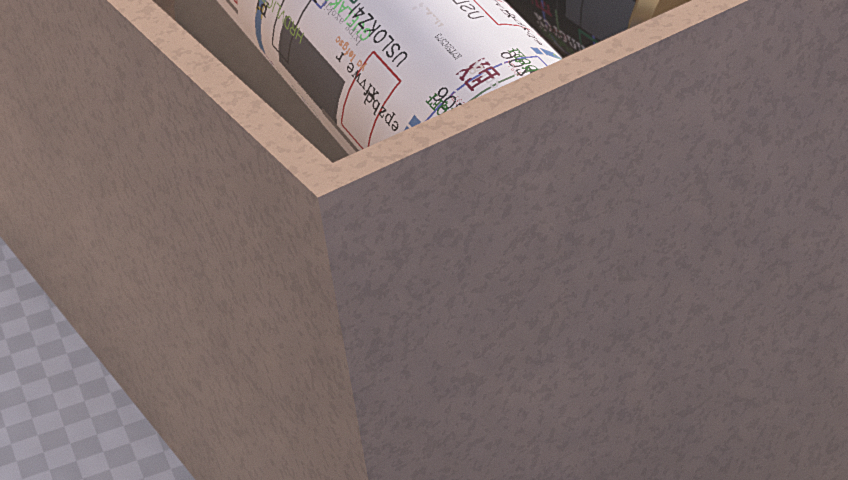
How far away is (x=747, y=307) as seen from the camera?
1.524ft

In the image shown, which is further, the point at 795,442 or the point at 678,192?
the point at 795,442

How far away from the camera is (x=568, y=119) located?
1.320 feet

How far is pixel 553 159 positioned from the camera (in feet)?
1.33

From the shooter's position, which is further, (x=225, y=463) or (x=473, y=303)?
(x=225, y=463)

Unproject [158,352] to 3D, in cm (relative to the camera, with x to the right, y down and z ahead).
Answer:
(-7.2, 3.0, 53.9)

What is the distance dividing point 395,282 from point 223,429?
0.425ft

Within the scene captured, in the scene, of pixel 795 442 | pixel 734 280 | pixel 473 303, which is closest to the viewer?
pixel 473 303

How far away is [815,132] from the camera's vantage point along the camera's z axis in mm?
447

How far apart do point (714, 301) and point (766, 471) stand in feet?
0.22

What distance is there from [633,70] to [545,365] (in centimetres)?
7.1

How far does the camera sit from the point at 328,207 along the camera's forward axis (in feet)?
1.24

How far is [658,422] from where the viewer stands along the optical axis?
46.8 centimetres

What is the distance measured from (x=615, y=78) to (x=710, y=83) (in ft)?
0.09

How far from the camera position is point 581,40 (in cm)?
65.4

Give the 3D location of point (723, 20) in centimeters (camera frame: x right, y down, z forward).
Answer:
(6.2, -4.6, 41.3)

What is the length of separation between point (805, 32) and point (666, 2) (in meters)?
0.20

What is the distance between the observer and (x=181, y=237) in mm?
471

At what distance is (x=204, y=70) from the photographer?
41.6 centimetres

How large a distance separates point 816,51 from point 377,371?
0.12 meters

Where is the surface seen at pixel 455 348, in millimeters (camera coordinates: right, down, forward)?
(7, 23, 417)

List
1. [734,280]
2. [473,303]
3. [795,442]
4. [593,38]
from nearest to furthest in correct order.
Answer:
[473,303], [734,280], [795,442], [593,38]

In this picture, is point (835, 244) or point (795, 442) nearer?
point (835, 244)
